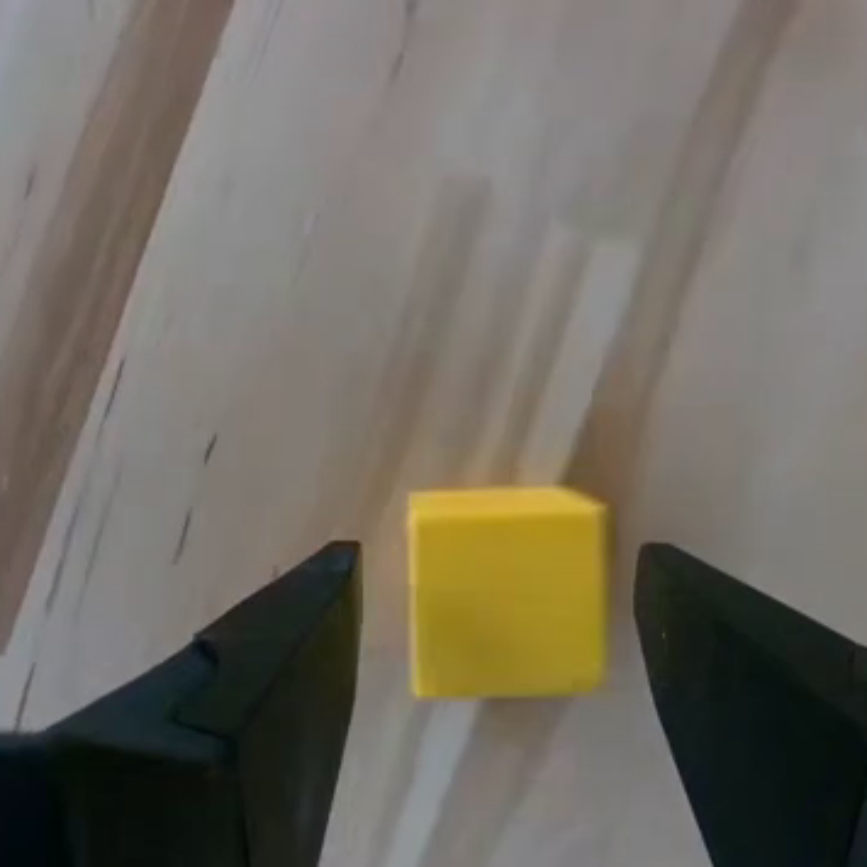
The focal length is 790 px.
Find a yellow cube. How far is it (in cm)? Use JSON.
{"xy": [505, 593], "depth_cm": 12.5}
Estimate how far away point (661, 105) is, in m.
0.152
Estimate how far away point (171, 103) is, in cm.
14.8
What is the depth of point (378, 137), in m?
0.150
